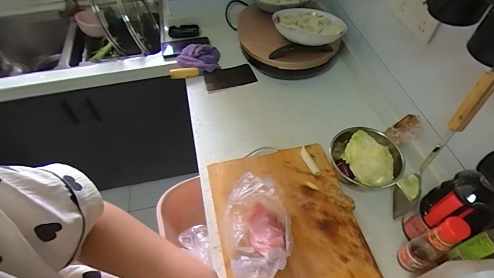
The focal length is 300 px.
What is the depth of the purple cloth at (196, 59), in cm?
95.3
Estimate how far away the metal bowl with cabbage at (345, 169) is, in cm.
69.9
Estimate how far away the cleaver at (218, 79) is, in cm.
92.7
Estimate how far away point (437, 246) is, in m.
0.51
